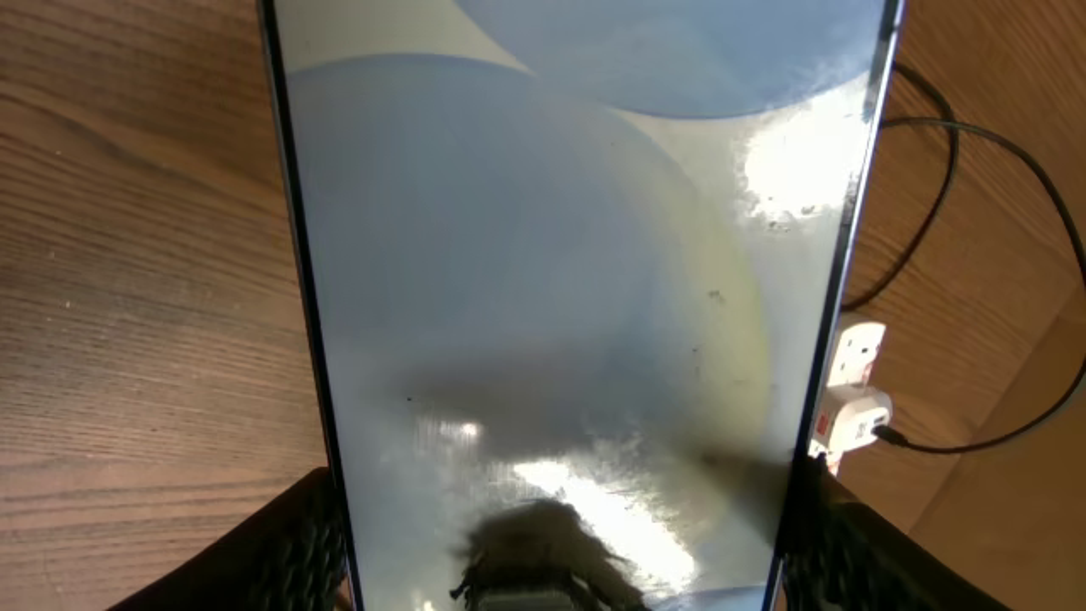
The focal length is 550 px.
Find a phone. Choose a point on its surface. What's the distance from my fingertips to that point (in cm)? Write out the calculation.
Where the fingertips would meet: pixel (539, 502), depth: about 9.5 cm
Phone: pixel (574, 167), depth: about 7.1 cm
Ahead = object depth - fingertip depth = 7.1 - 9.5 = -2.4 cm
Right of the fingertips: about 0.5 cm
Down from the fingertips: about -5.2 cm
Distance = sqrt(ahead^2 + right^2 + down^2) = sqrt((-2.4)^2 + 0.5^2 + (-5.2)^2) = 5.7 cm
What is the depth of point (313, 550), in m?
0.082
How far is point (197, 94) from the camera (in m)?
0.230
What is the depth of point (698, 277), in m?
0.076
